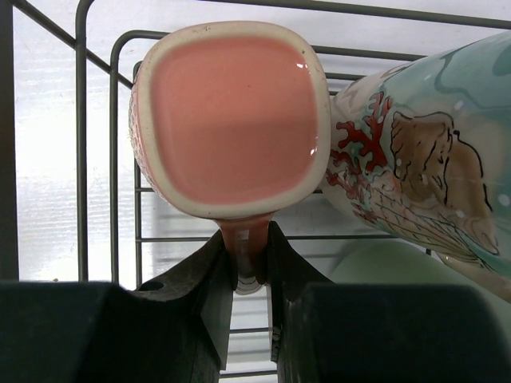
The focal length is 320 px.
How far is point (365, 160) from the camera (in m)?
0.129
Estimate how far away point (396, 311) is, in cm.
3.2
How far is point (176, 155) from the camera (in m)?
0.085
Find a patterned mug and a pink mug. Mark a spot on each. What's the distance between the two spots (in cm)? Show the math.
Patterned mug: pixel (421, 153), depth: about 9.6 cm
Pink mug: pixel (229, 105), depth: about 8.6 cm
Offset in the image plane: about 5.9 cm
Depth offset = 9.6 - 8.6 = 1.0 cm
Total distance = sqrt(offset in the image plane^2 + depth offset^2) = sqrt(5.9^2 + 1.0^2) = 6.0 cm
